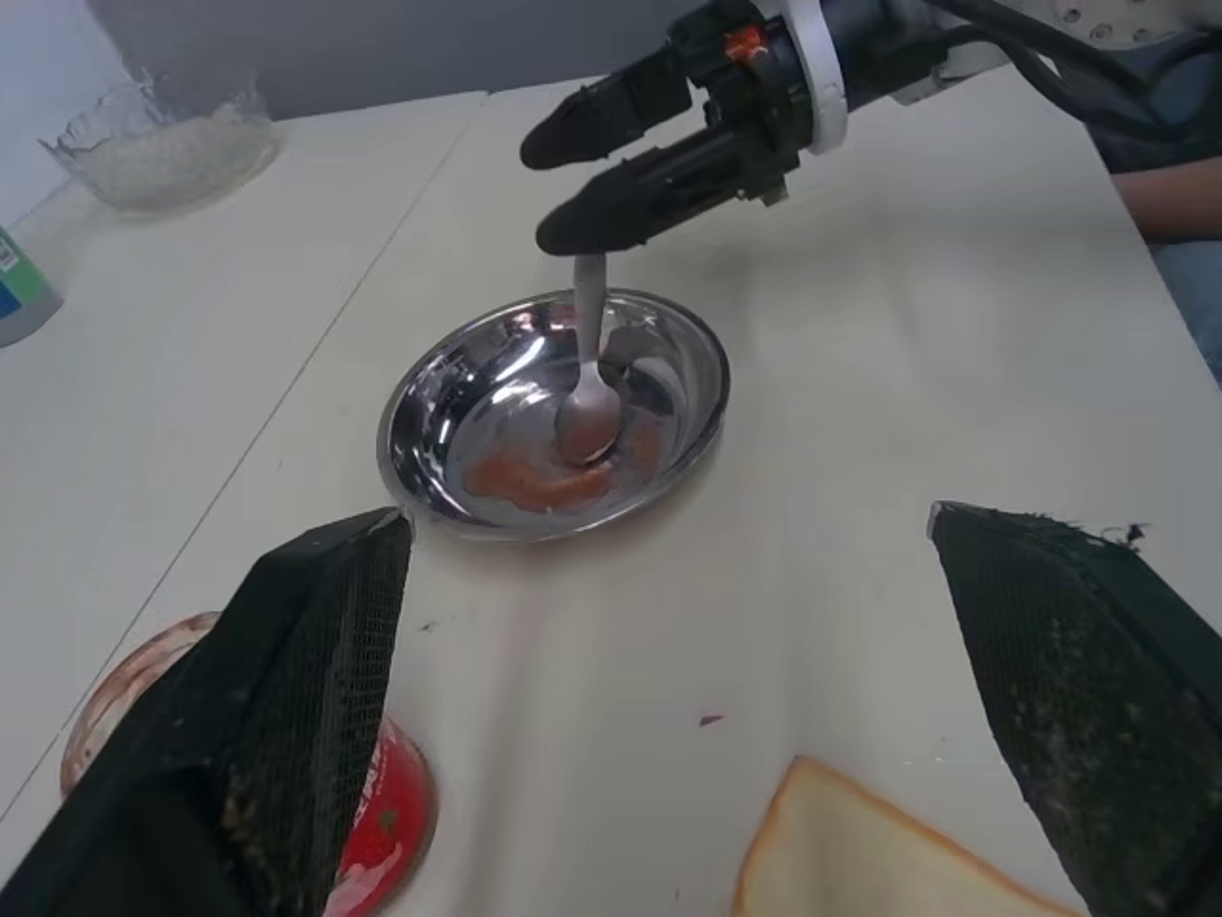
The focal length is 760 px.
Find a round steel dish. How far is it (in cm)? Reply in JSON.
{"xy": [482, 396], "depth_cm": 33.2}
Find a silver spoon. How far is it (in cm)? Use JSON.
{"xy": [592, 411], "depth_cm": 31.4}
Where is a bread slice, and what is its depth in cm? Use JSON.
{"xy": [833, 851], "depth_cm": 18.1}
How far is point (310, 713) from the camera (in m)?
0.07
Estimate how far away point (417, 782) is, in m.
0.20
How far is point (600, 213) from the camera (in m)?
0.26
